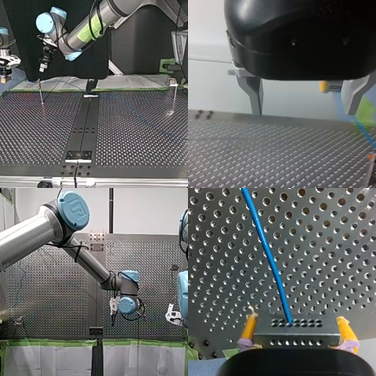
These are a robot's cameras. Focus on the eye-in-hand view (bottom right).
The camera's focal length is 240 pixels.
Relative to the camera, the spot at (341, 273) sits at a depth of 309 millimeters.
The spot at (358, 234) lies at roughly 276 millimeters from the camera.
From the look of it, the spot at (352, 221) is 268 millimeters from the camera.
A straight line from the spot at (211, 240) to the spot at (358, 234) would be 178 millimeters long.
The range from the camera to the spot at (265, 222) is 280 millimeters.
As for the spot at (312, 298) and the spot at (342, 247), the farther away is the spot at (312, 298).
